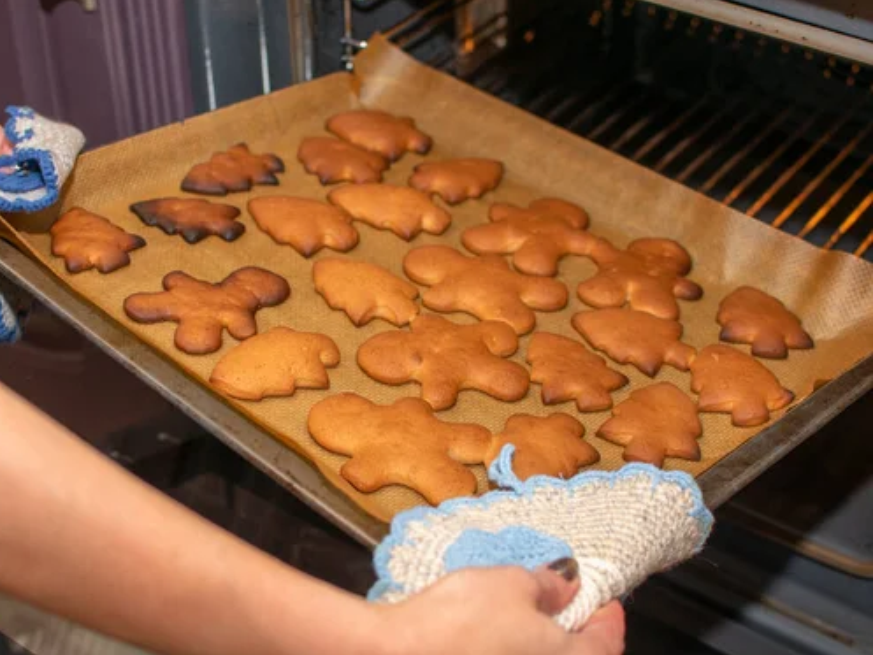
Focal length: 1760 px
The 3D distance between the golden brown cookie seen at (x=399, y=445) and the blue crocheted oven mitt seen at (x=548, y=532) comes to seventeen centimetres.
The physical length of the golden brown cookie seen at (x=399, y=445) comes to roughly nine centimetres.
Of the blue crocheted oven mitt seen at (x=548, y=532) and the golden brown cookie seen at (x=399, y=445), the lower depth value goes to the blue crocheted oven mitt.
